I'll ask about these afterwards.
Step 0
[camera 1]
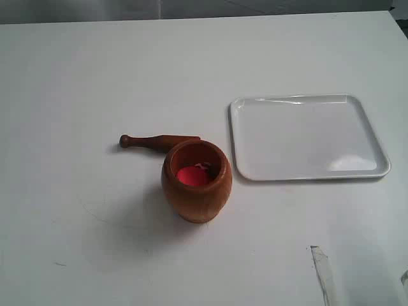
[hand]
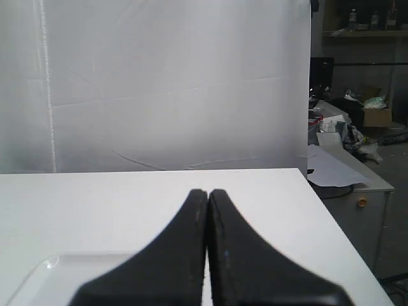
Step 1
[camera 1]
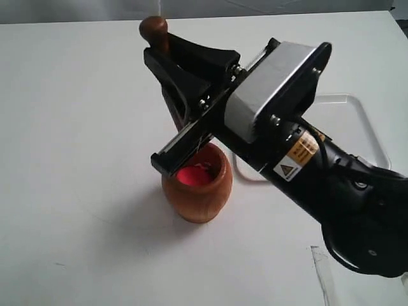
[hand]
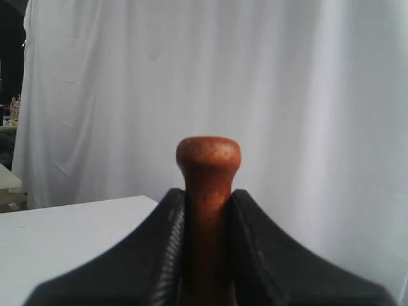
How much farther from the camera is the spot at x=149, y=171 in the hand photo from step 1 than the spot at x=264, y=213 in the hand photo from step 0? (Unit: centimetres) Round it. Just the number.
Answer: 58
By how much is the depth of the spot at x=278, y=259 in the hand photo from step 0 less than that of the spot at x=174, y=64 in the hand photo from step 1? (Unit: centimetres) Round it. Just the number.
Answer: 96
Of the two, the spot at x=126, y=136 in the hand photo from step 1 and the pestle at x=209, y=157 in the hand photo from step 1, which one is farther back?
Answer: spot at x=126, y=136 in the hand photo from step 1
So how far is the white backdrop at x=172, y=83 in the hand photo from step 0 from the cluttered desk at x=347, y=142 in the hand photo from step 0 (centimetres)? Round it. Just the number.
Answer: 301
